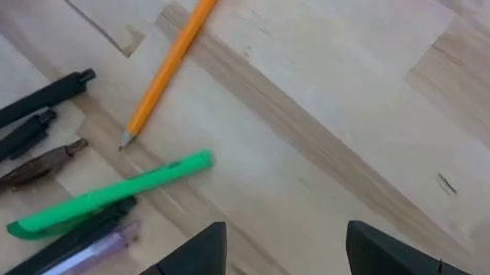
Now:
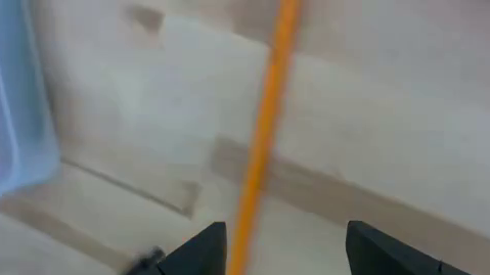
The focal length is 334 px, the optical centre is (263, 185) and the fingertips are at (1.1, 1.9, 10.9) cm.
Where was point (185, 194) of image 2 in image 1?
[130, 37]
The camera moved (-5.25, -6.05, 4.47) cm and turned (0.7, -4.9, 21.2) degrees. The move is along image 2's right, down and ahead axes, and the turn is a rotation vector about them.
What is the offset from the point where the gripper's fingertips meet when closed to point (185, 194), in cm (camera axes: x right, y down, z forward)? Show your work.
Match in image 1: (130, 37)
Lens distortion: small
Corrected for the turn = (130, 37) rotated by (-0.7, 4.9, -21.2) degrees = (121, 97)
Parallax in y = 97 - 194 = -97 px
Pixels from centre = 97 - 185 = -88 px
Depth = (focal length * move down - pixels from centre * move ahead) / parallax = (334 * (-6.05) - (-88) * 4.47) / (-97) = (-2020.7 - (-393.36)) / (-97) = -1627.34 / (-97) = 16.8 cm
Right of the camera = (x - centre x) * depth / focal length = (185 - 263) * 16.8 / 334 = -3.9 cm
Down from the camera = (y - centre y) * depth / focal length = (194 - 185) * 16.8 / 334 = 0.5 cm
From the fingertips = (right, down, depth) - fingertips = (-3.9, 0.5, 16.8) - (1.1, 1.9, 10.9) = (-5.0, -1.4, 5.9) cm
Between the fingers? no
